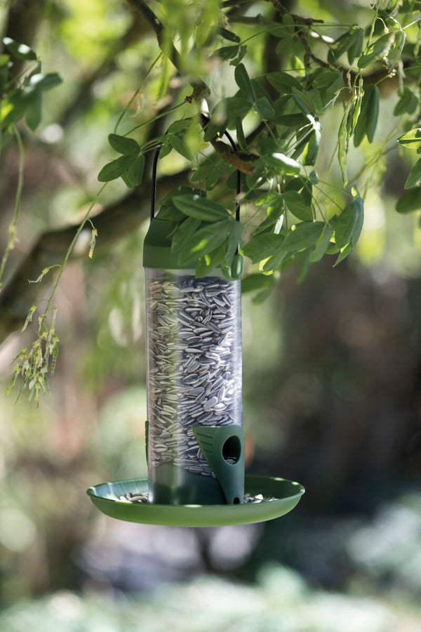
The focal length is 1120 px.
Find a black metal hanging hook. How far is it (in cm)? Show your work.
Pixel: (155, 175)
Edge pixels: (152, 180), (241, 173)
Span in pixels = sqrt((241 - 152)**2 + (180 - 173)**2) = 89 px
True span ~ 7.1 cm
Depth = focal length * true span / span in pixels = 1120 * 7.1 / 89 = 89.3 cm
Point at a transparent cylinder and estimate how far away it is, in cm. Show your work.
Pixel: (190, 378)
Edge pixels: (182, 502), (192, 270)
Span in pixels = sqrt((192 - 182)**2 + (502 - 270)**2) = 232 px
True span ~ 18.8 cm
Depth = focal length * true span / span in pixels = 1120 * 18.8 / 232 = 90.8 cm
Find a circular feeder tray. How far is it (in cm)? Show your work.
Pixel: (196, 513)
Edge pixels: (95, 505), (297, 501)
Span in pixels = sqrt((297 - 95)**2 + (505 - 501)**2) = 202 px
True span ~ 14.8 cm
Depth = focal length * true span / span in pixels = 1120 * 14.8 / 202 = 82.1 cm
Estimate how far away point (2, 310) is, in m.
1.078
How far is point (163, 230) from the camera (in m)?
0.867
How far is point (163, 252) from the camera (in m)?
0.869
